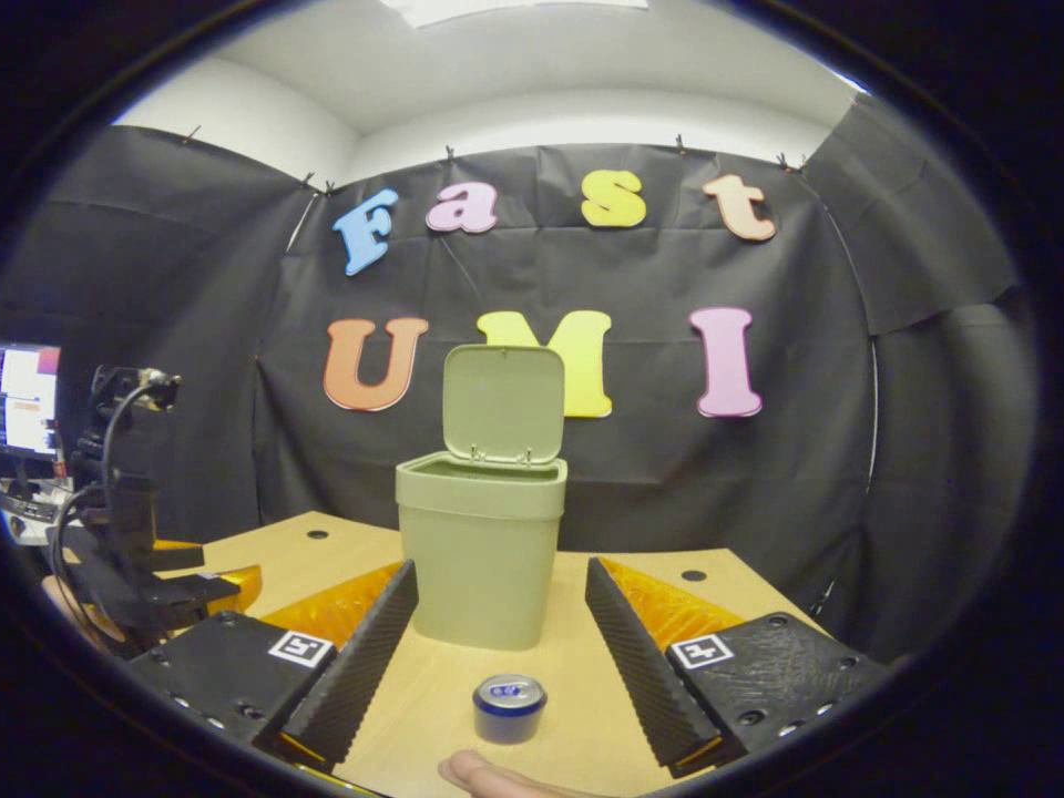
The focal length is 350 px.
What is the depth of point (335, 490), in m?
0.932
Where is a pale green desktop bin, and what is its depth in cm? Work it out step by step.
Location: (482, 489)
Opposite edges: (395, 488), (563, 501)
Size in the image = √((563 − 395)² + (501 − 488)²) = 169 px
Actual size ≈ 19.3 cm
Distance from the camera = focal length × actual size ÷ size in the image = 350 × 19.3 ÷ 169 = 40.0 cm
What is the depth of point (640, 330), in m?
0.827
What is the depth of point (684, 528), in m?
0.762
